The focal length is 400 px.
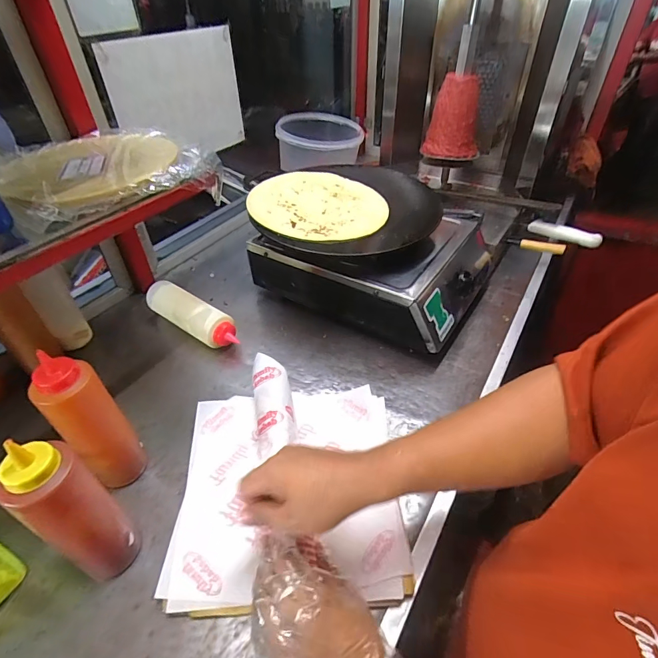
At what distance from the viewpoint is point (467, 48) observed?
87.7 centimetres

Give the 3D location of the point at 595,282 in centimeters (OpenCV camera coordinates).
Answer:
(87.3, -15.2, 131.6)

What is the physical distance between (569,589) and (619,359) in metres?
0.18

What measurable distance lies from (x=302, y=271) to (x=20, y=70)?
1.530 ft

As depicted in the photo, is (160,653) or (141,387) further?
(141,387)

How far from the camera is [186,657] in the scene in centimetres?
37.9

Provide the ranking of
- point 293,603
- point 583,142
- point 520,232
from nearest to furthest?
point 293,603 < point 520,232 < point 583,142

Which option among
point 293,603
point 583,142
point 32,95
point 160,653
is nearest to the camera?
point 293,603

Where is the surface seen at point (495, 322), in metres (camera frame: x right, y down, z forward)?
(0.303, -0.011, 0.730)

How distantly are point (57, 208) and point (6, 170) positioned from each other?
0.16m

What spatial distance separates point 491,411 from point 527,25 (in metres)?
0.93

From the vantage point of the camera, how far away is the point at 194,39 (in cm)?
71.7

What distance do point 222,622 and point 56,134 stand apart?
2.240 feet

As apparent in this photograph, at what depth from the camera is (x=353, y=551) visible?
43.6 cm

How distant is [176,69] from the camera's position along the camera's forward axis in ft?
2.38

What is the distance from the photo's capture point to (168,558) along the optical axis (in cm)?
43.1

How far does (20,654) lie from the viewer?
382 mm

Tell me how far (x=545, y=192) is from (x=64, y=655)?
1.30 m

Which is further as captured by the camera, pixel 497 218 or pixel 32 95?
pixel 497 218

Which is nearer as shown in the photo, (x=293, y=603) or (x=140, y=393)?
(x=293, y=603)

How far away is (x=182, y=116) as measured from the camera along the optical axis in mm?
786

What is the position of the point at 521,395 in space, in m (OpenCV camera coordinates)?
(0.191, 0.066, 0.398)

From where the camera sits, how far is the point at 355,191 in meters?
0.77
